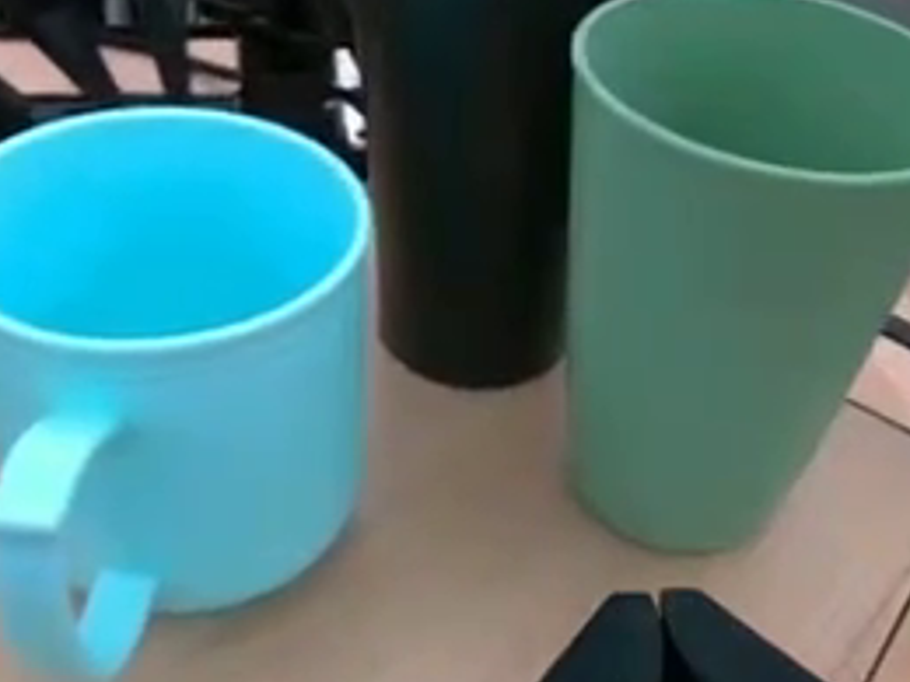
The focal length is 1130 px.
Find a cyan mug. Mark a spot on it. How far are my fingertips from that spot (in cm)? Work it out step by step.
Where the fingertips would meet: pixel (650, 636), depth ≈ 10.9 cm
Cyan mug: pixel (152, 232), depth ≈ 27.0 cm
Ahead = object depth - fingertip depth = 27.0 - 10.9 = 16.1 cm
Right of the fingertips ≈ -10.3 cm
Down from the fingertips ≈ -6.9 cm
Straight-line distance = √(ahead² + right² + down²) = √(16.1² + (-10.3)² + (-6.9)²) = 20.3 cm
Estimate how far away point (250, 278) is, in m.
0.28
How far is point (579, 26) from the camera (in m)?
0.23
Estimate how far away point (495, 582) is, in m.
0.28
